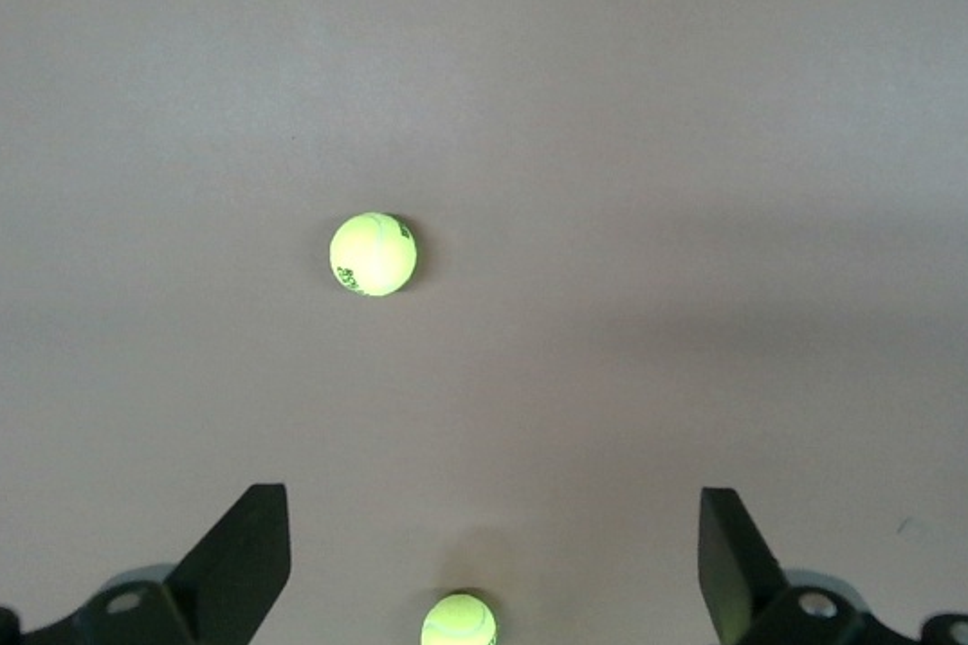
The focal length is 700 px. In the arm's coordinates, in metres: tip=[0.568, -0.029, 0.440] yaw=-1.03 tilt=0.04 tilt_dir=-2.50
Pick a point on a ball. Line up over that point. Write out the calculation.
Ball: pixel (374, 245)
Where the gripper would land: (524, 272)
Gap right in the picture: about -0.117 m
Gap up in the picture: about 0.031 m
Picture right, in the arm's axes = (cos(yaw), sin(yaw)) = (cos(-1.03), sin(-1.03)) = (0.515, -0.857)
Picture up, in the arm's axes = (-sin(yaw), cos(yaw)) = (0.857, 0.515)
Move = gap right * picture right + gap up * picture up = -0.117 * (0.515, -0.857) + 0.031 * (0.857, 0.515) = (-0.034, 0.116) m
New position = tip + move = (0.568, -0.029) + (-0.034, 0.116) = (0.534, 0.087) m
Distance to move = sqrt((-0.034)^2 + 0.116^2) = 0.121 m
Already lined up (within 0.02 m)? 0.121 >= 0.02, so no
